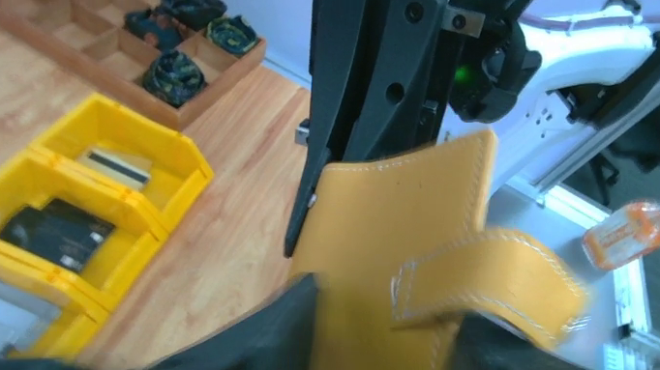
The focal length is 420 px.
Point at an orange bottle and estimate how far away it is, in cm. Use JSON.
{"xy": [633, 233], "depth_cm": 81.6}
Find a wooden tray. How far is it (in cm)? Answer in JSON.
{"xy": [72, 28], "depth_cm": 67.9}
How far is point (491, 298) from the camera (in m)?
0.101
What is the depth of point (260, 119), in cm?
74.9
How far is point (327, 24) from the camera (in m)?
0.174
